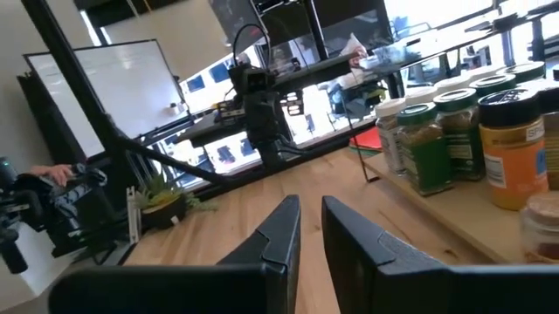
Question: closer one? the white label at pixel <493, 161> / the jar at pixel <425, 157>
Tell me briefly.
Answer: The white label is closer to the camera.

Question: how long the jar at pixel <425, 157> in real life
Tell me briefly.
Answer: 114 mm end to end.

